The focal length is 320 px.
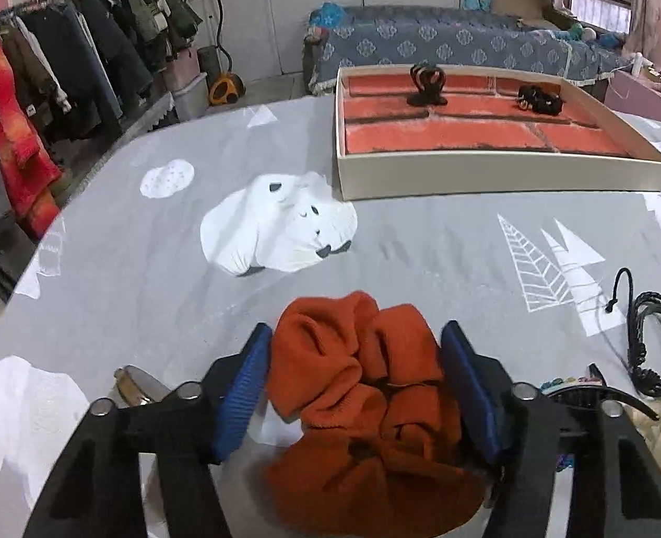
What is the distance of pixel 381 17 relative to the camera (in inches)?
88.84

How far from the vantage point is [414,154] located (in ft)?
0.629

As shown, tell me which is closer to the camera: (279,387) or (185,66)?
(279,387)

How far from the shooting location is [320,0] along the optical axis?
2.361 meters

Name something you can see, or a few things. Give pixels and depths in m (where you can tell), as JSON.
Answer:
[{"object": "small black hair tie", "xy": [541, 99]}, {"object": "rust-orange knitted fabric scrunchie", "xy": [372, 386], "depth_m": 0.110}, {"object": "grey desk", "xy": [147, 255], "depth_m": 0.205}]

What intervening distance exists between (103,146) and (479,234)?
6.070 ft

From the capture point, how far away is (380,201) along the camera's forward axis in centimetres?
21.8

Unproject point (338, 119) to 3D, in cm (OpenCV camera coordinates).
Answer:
(0.5, -11.8, 23.8)

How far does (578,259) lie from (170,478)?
0.224 metres

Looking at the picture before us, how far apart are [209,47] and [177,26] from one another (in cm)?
92.6

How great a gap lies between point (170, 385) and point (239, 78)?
3.187 meters

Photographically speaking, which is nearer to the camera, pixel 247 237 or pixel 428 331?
pixel 428 331

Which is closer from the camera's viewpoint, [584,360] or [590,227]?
[584,360]

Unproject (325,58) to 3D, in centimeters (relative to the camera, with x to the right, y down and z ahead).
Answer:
(-3.6, -88.9, 116.3)

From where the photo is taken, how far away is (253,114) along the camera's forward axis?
0.346m

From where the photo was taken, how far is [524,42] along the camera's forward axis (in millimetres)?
1056

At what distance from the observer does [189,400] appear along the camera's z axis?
72 millimetres

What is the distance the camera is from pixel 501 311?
149mm
